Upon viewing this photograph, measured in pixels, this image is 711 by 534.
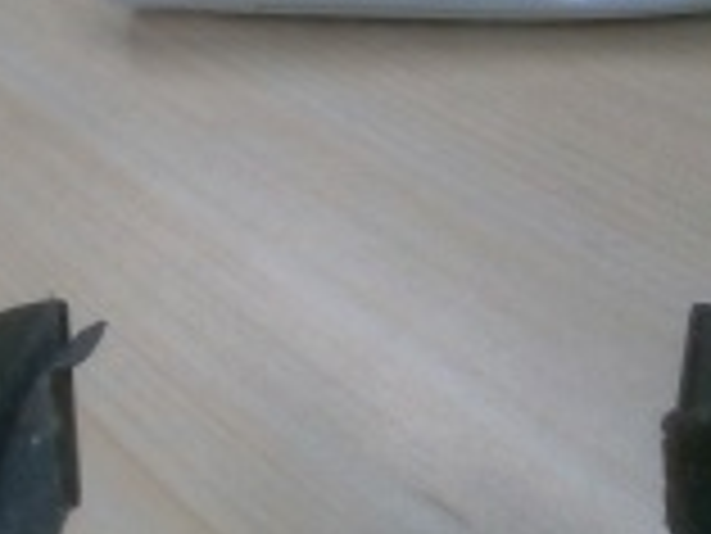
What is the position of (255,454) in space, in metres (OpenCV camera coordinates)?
(-0.015, 0.028, 0.146)

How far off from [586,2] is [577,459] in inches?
3.15

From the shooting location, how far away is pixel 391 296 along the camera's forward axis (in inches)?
6.24

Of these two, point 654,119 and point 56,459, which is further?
point 654,119

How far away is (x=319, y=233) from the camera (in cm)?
16.7

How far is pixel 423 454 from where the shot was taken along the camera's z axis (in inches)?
5.64

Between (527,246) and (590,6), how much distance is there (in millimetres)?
46

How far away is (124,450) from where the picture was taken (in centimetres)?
14.9

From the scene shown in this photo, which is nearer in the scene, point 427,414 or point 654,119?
point 427,414

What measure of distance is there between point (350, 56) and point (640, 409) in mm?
86

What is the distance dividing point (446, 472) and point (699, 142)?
7.1 centimetres

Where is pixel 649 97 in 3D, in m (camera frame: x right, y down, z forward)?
(0.050, -0.029, 0.173)

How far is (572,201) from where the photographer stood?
0.164 m

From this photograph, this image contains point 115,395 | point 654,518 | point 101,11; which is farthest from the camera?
point 101,11

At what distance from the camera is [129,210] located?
0.175 meters

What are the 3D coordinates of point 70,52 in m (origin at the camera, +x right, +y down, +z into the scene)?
(-0.059, -0.044, 0.200)

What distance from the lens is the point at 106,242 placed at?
0.565 ft

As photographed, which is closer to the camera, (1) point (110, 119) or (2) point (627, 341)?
(2) point (627, 341)

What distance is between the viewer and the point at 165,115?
186 mm

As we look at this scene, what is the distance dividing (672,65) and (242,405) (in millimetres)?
95

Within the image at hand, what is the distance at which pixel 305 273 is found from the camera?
0.163 metres

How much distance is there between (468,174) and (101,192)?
0.066 meters

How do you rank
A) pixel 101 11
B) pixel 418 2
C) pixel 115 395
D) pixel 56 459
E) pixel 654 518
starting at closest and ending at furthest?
pixel 56 459, pixel 654 518, pixel 115 395, pixel 418 2, pixel 101 11
